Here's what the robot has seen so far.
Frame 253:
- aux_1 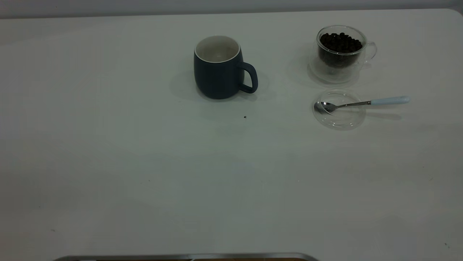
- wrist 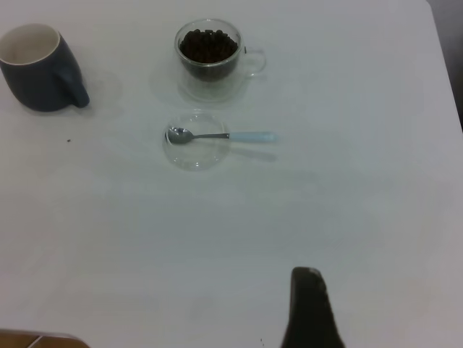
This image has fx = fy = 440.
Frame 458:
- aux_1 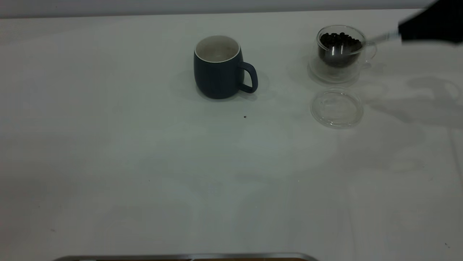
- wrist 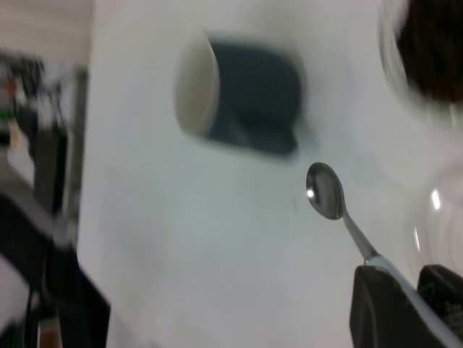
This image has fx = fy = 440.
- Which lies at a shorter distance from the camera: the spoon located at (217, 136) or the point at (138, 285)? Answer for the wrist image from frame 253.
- The point at (138, 285)
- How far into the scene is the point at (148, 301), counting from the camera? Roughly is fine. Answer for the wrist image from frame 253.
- Approx. 464 mm
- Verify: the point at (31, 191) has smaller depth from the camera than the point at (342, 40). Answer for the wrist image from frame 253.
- Yes
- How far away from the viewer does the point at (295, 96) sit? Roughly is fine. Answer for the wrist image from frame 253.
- Approx. 603 mm
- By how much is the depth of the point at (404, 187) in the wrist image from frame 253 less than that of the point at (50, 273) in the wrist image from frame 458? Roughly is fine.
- 1568 mm
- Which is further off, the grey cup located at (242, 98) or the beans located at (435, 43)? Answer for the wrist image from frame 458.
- The grey cup
